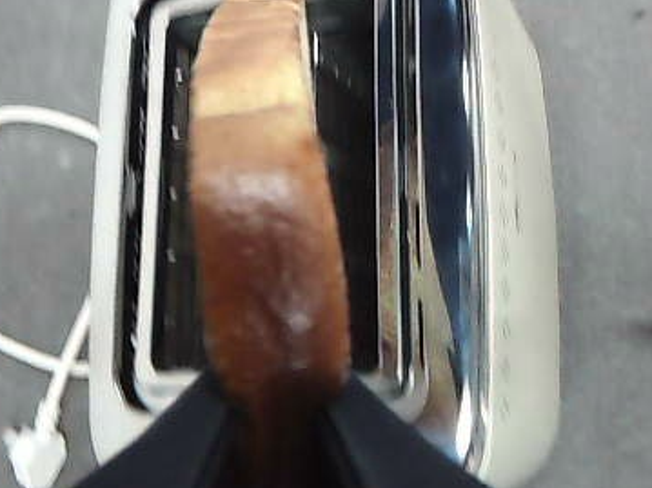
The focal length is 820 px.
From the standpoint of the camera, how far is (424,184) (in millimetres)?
271

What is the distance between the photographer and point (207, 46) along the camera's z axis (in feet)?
0.41

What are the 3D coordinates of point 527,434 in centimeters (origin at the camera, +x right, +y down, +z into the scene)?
(8.0, 7.5, 33.9)

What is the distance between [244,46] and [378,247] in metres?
0.16

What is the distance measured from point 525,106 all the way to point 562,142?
2.89 inches

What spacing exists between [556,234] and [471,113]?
0.588 ft

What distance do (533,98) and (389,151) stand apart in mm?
142

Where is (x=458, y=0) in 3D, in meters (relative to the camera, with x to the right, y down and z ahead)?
(0.045, -0.082, 0.277)

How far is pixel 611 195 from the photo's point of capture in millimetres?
424

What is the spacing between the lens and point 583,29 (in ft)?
1.44

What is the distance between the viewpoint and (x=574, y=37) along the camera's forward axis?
440mm

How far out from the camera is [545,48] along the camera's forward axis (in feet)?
1.46

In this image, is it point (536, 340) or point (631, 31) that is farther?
point (631, 31)

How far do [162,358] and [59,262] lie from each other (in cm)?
28.1

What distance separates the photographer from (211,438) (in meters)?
0.10

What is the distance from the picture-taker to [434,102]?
27.4cm

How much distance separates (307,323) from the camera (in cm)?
10.2

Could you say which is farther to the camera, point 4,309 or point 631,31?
point 4,309

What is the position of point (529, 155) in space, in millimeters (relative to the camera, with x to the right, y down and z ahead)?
(89, -39, 366)

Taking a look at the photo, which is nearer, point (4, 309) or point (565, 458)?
point (565, 458)

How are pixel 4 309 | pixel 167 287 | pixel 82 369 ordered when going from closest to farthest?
pixel 167 287, pixel 82 369, pixel 4 309

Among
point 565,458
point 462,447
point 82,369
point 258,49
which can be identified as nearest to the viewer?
point 258,49

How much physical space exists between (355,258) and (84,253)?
322 mm
